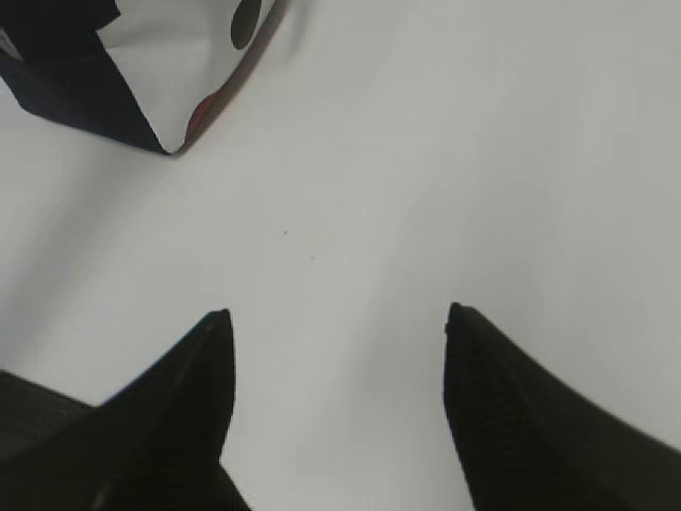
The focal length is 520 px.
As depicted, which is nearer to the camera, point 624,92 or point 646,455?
point 646,455

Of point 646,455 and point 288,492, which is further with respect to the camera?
point 288,492

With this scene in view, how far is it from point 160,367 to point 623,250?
12.98 inches

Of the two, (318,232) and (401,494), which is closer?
(401,494)

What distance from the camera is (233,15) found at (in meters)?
0.38

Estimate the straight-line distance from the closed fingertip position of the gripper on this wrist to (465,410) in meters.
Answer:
0.03

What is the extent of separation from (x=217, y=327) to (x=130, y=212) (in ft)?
1.01

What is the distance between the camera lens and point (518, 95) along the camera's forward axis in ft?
1.33

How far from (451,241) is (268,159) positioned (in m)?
0.15

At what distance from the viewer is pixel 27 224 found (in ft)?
1.26

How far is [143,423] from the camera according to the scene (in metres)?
0.07

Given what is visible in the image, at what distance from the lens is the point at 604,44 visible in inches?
16.56

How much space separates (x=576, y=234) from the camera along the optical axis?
351mm

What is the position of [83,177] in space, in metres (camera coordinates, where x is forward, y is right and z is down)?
(0.400, -0.197, -0.045)

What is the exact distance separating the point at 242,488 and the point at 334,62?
0.32 m

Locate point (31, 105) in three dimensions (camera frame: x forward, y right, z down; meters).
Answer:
(0.407, -0.241, -0.101)

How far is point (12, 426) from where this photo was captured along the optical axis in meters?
0.32

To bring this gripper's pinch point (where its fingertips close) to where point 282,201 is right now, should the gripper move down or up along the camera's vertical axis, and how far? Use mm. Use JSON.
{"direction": "up", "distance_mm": 50}

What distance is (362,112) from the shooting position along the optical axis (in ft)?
1.35

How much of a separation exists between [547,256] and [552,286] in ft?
0.07

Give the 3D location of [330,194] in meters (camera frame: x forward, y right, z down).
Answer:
(0.380, -0.009, -0.030)

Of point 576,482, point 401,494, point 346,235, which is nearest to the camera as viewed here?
point 576,482

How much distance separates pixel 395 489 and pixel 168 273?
0.20 metres

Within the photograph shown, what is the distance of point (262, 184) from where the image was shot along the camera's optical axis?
38.7 centimetres

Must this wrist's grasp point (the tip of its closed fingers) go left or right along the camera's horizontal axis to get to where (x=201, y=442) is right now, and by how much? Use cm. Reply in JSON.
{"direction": "left", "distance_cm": 2.5}

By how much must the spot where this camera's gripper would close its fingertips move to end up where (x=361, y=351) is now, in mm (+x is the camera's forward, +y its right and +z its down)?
(207, 13, 47)

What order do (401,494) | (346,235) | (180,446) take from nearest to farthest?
(180,446), (401,494), (346,235)
